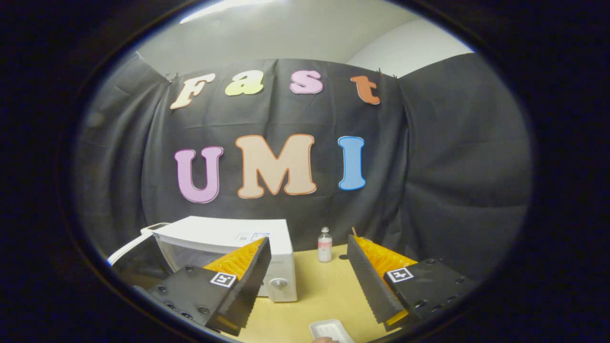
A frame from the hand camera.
Along the viewing direction, how far away is the knob at <279, 283>? Use centimetres. 27.5
Assess if the surface at <198, 224> is at a larger distance from the camera than the surface at <224, 136>. Return a boolean. False
Figure out whether the surface at <338, 89> or the surface at <391, 72> is nearer the camera. surface at <338, 89>
How far are the knob at <279, 283> and the surface at <391, 72> from each other? Use centimetres. 171.0
Where along the depth axis is the surface at <329, 159>, counting from the camera? Use centimetres. 73.9
What is the direct line distance between the surface at <198, 224> and the surface at <411, 237>? Use centimetres. 119.8
